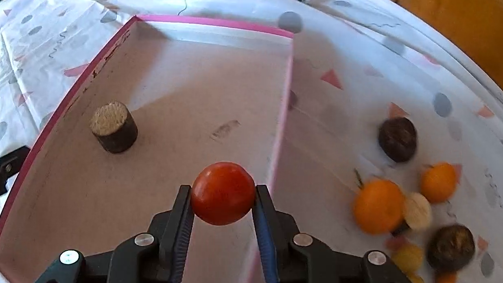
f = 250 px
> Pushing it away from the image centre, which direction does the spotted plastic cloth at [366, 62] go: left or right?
right
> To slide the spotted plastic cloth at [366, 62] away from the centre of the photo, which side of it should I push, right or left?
left
